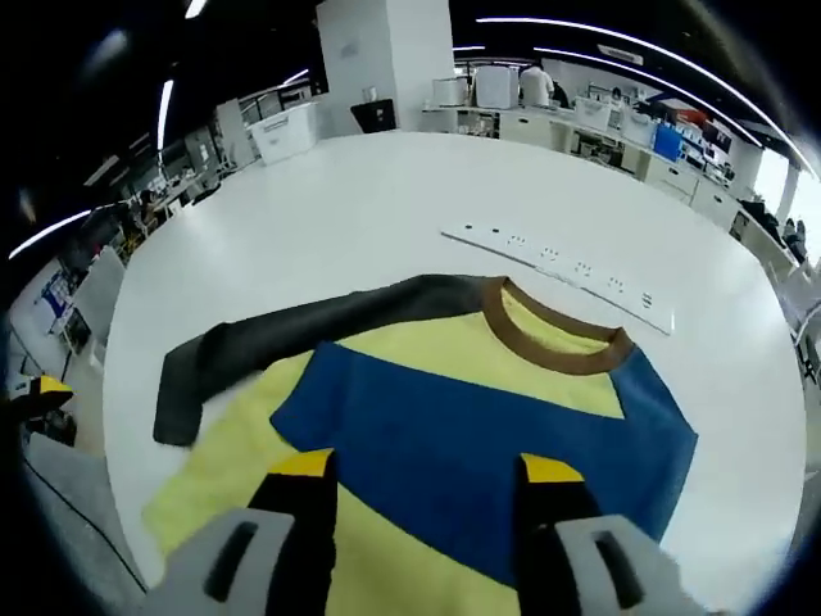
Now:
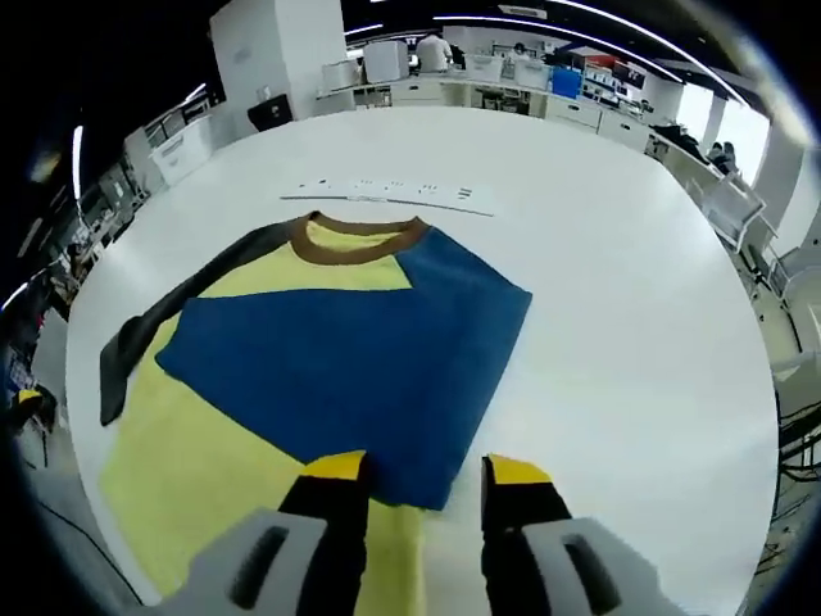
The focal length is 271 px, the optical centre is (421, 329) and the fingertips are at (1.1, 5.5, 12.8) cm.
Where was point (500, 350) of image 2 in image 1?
[676, 490]
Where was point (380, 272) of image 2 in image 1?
[595, 392]
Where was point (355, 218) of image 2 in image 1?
[556, 305]
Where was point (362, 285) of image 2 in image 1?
[578, 404]
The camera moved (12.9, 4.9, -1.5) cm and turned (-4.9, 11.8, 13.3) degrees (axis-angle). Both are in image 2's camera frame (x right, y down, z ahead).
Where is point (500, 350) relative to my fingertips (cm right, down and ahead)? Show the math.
Same point in image 1: (676, 490)
Lens distortion: too large to triangulate
Estimated depth ≈ 15.9 cm
Right of the camera ≈ 4.8 cm
Down from the camera ≈ 1.3 cm
Offset = (right, down, depth) − fingertips = (4.8, 1.3, 15.9) − (1.1, 5.5, 12.8) = (3.7, -4.2, 3.1) cm
Between the fingers? no
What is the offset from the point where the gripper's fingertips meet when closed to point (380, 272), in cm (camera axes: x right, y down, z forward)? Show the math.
Same point in image 1: (595, 392)
Lens distortion: too large to triangulate
Estimated depth ≈ 20.4 cm
Right of the camera ≈ -3.2 cm
Down from the camera ≈ -4.4 cm
Offset = (right, down, depth) − fingertips = (-3.2, -4.4, 20.4) − (1.1, 5.5, 12.8) = (-4.3, -9.9, 7.6) cm
Between the fingers? no
